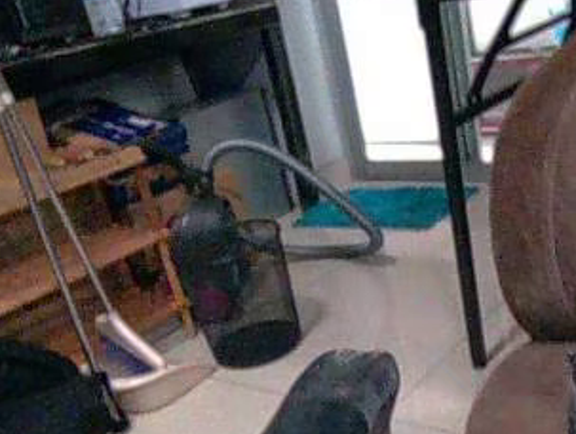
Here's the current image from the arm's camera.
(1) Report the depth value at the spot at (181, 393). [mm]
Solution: About 1554 mm.
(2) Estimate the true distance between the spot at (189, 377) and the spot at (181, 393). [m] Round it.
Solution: About 0.03 m.
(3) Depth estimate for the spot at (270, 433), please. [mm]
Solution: About 77 mm.
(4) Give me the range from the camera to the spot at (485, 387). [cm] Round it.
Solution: About 70 cm.
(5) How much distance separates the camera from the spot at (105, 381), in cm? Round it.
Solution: About 144 cm.
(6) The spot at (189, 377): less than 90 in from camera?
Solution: Yes.
